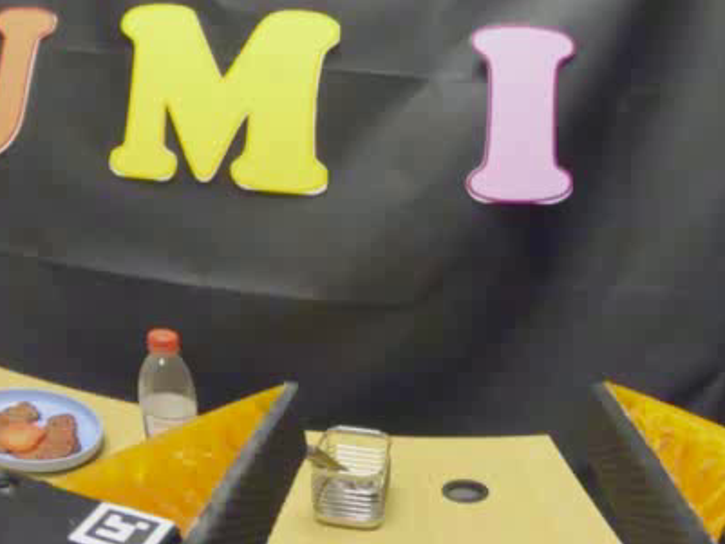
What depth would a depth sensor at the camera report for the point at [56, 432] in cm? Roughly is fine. It's about 66 centimetres away.
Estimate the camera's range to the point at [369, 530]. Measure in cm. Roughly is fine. The depth is 59 centimetres.
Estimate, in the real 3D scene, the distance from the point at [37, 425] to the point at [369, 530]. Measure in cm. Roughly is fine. Looks like 44 centimetres.
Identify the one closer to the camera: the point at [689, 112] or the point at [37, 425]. The point at [37, 425] is nearer the lens.
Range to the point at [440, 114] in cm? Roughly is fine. Looks like 84 centimetres.
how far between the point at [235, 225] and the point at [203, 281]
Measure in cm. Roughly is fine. ~12 centimetres
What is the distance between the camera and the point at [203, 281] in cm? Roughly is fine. 90 centimetres or so.
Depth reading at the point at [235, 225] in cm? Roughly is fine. I'd estimate 89 centimetres.
